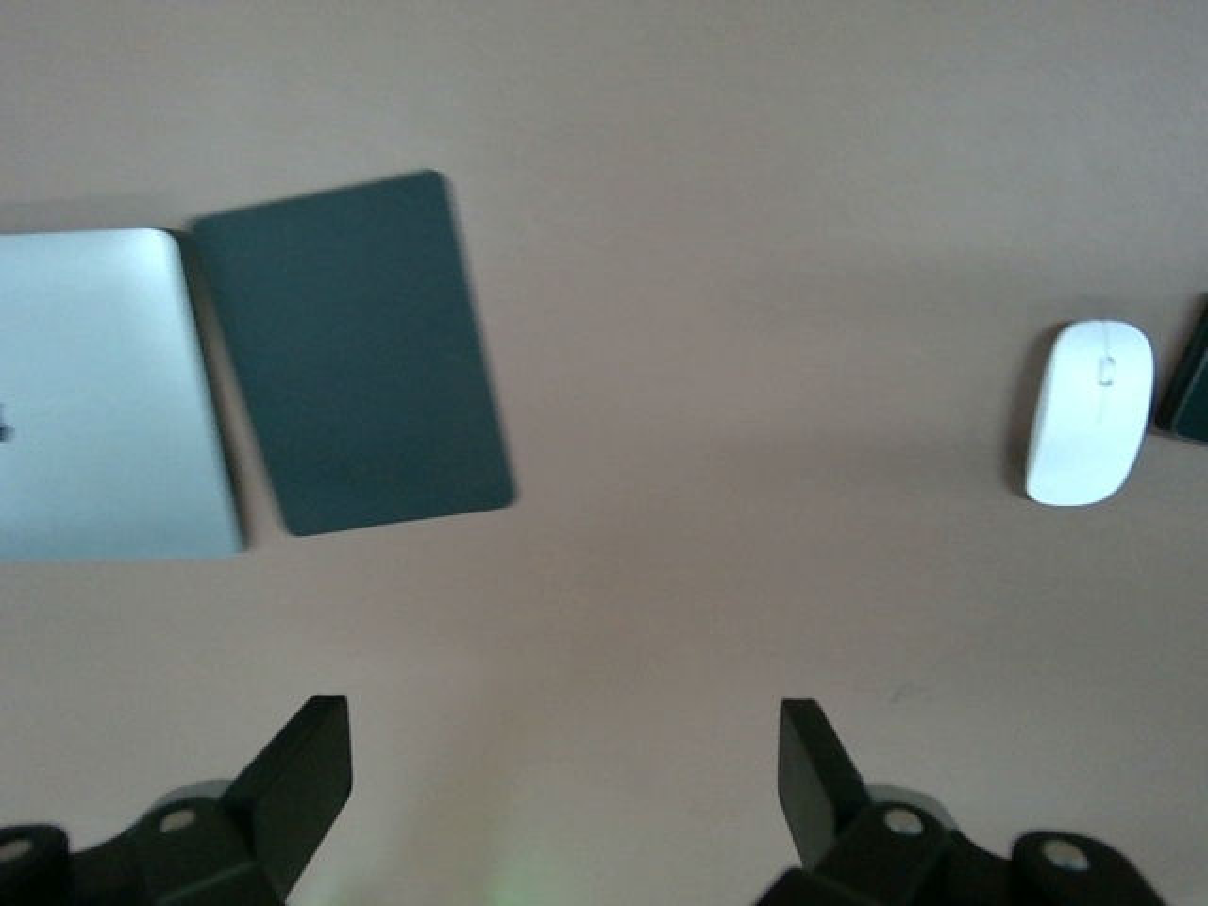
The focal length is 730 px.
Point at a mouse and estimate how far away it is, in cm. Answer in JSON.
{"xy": [1090, 412], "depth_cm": 41.5}
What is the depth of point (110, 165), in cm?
42.0
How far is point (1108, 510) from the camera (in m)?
0.459
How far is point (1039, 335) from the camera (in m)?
0.428
